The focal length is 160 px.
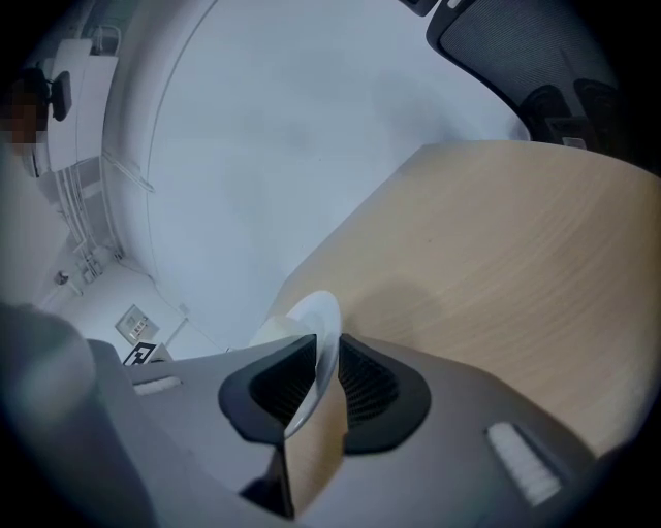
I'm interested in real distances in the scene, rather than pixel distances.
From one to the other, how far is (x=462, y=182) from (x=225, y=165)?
0.885 m

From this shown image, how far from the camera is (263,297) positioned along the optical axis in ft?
3.376

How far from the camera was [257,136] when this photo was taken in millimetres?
509

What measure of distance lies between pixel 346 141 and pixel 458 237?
0.524 meters

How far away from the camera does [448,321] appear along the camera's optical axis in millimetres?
128

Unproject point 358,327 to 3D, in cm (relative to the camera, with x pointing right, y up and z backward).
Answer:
(4.3, -10.0, -22.3)

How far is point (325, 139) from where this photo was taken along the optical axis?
0.492 meters

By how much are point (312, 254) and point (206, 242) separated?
76.5 centimetres

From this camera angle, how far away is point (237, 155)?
56.2cm

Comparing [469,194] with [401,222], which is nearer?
[469,194]

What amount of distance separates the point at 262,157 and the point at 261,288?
30.27 inches

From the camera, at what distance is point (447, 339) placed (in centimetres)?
11.7

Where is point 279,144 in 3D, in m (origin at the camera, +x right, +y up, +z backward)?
(-0.203, 0.464, -0.522)

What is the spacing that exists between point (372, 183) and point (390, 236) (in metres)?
0.363

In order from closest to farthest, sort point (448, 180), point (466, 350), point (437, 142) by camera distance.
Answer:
point (466, 350)
point (448, 180)
point (437, 142)

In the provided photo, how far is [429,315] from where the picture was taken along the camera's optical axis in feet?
0.491

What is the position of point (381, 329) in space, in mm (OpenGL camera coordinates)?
(66, -89, -188)

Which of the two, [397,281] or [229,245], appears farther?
[229,245]

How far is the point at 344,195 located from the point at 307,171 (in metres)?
0.177

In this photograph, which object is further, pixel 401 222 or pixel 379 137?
pixel 379 137

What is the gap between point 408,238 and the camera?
25.6cm

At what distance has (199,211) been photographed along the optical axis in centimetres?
75.9

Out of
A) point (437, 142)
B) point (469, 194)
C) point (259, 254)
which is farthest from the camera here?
point (259, 254)
